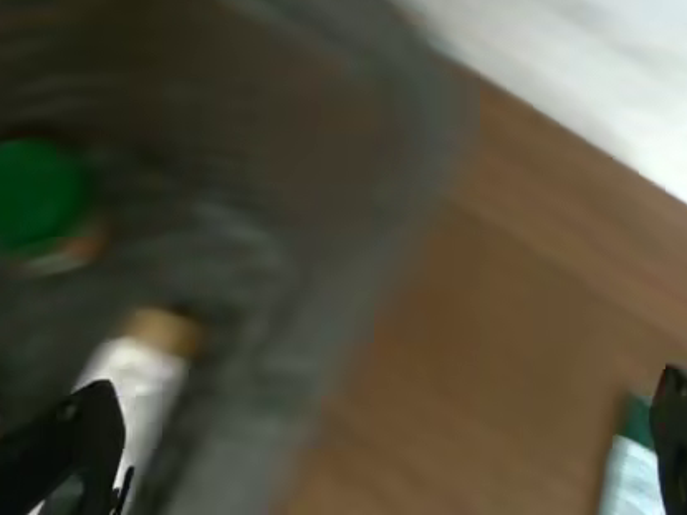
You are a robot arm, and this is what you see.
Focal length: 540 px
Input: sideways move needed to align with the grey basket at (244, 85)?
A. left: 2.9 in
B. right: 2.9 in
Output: A.
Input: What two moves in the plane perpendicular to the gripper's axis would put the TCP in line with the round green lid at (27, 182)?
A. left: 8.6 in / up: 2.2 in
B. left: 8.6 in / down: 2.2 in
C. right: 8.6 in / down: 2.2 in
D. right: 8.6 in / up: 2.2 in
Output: B.
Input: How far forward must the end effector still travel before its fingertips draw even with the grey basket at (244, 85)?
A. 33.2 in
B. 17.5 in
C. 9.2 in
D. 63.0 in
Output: C.
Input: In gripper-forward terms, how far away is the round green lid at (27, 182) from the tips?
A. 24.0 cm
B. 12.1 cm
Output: A.
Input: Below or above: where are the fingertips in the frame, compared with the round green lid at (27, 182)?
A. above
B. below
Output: B.
